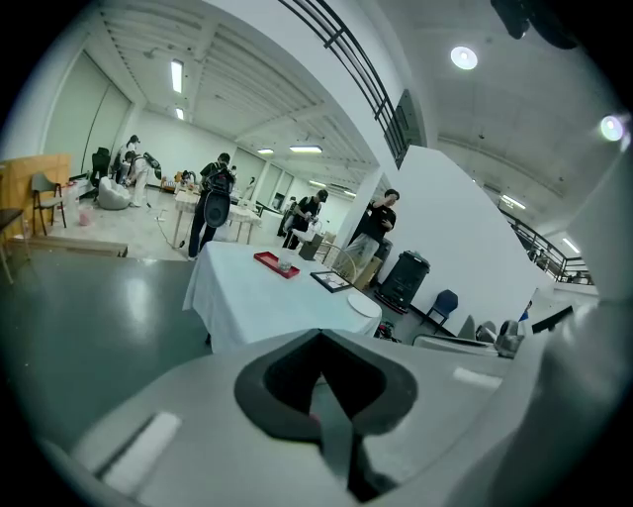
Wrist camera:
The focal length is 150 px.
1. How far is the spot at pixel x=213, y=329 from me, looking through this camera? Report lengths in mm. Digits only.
355
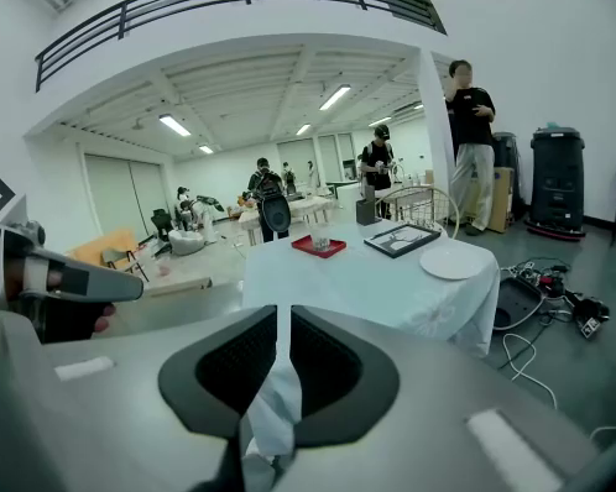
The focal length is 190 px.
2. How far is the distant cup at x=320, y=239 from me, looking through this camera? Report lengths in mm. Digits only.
597
